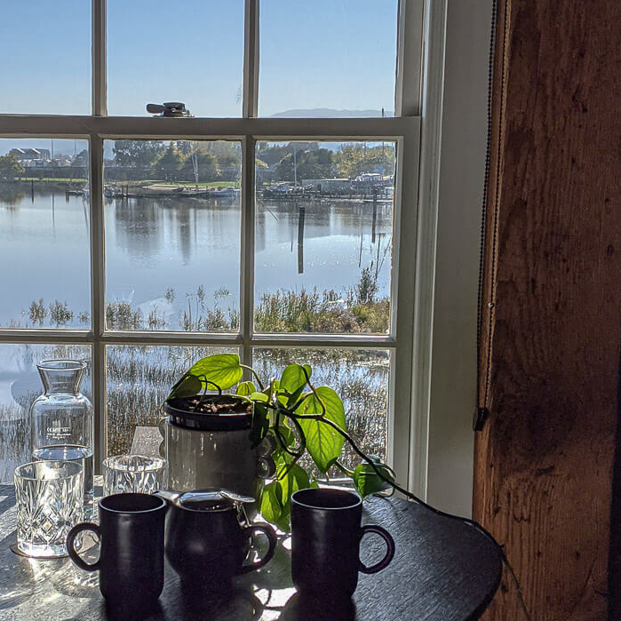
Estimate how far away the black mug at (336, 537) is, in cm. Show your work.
Edges: (336, 487), (336, 600)
True span: about 13.1 cm
Span in the image = 600 - 487 = 113 px
Focal length: about 930 px
Depth = focal length * true span / span in the image = 930 * 13.1 / 113 = 107.8 cm
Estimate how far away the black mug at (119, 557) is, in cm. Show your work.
Edges: (117, 493), (118, 620)
True span: about 14.9 cm
Span in the image = sqrt((118 - 117)^2 + (620 - 493)^2) = 127 px
Depth = focal length * true span / span in the image = 930 * 14.9 / 127 = 109.1 cm
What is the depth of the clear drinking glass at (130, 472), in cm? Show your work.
Edges: (103, 474), (164, 474)
True span: about 8.9 cm
Span in the image = 164 - 103 = 61 px
Depth = focal length * true span / span in the image = 930 * 8.9 / 61 = 135.7 cm
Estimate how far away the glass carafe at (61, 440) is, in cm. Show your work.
Edges: (86, 361), (86, 506)
True span: about 24.0 cm
Span in the image = 506 - 361 = 145 px
Depth = focal length * true span / span in the image = 930 * 24.0 / 145 = 153.9 cm
